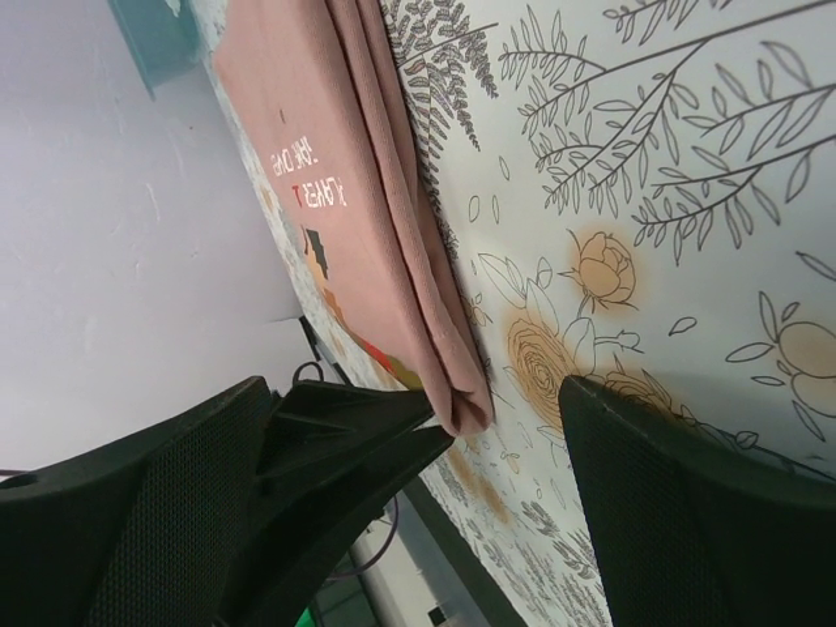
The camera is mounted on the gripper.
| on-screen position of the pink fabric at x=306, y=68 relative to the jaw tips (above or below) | above |
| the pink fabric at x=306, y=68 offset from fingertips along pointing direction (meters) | 0.10 |
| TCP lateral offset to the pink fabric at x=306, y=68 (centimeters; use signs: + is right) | -4 |
